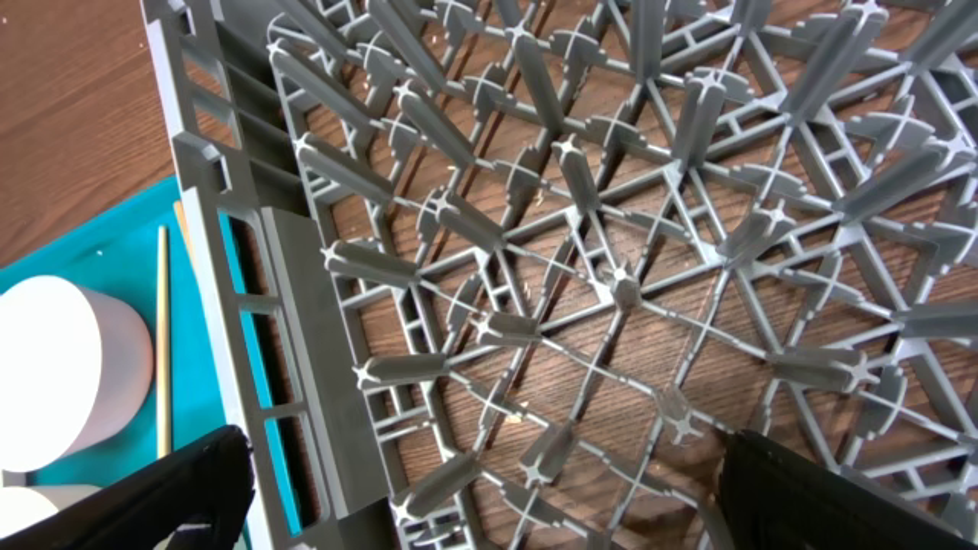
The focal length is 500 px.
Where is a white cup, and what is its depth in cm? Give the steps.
Position in the image: (77, 344)
Edge pixels: (76, 286), (76, 449)
Size in pixels = 449 - 286 = 163 px
Real size ≈ 9.9 cm
Depth = focal length * real size / size in pixels = 500 * 9.9 / 163 = 30.4 cm
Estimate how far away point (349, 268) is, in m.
0.212
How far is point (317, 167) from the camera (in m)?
0.229
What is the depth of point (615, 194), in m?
0.250
